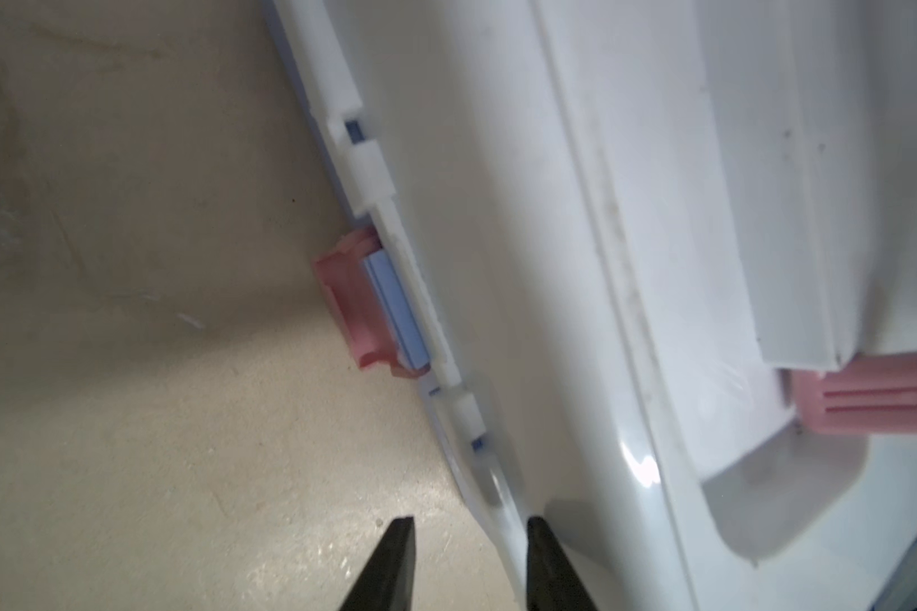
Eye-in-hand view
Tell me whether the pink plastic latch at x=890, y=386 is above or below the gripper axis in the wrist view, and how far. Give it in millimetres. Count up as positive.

45

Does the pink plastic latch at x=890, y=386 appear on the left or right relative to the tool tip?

right

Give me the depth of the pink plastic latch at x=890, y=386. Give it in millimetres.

74

